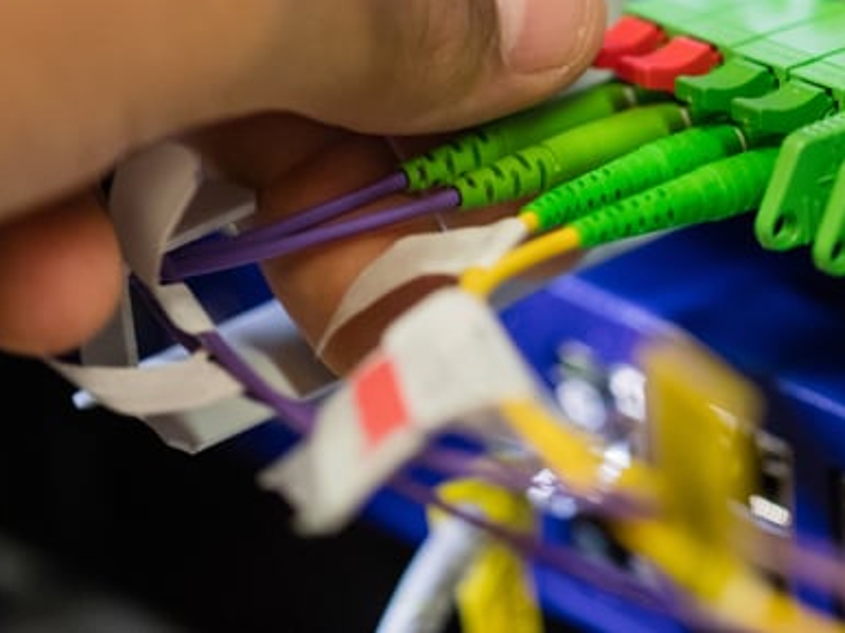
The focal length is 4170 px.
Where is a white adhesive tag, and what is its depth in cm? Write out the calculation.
Location: (399, 406)
Opposite edges: (290, 502), (500, 320)
Apparent size = √((500 - 290)² + (502 - 320)²) = 278 px
Physical size ≈ 3.3 cm
Depth = focal length · physical size / apparent size = 4170 · 3.3 / 278 = 49.5 cm
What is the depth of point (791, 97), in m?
0.56
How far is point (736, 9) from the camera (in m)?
0.58
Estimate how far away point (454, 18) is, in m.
0.55
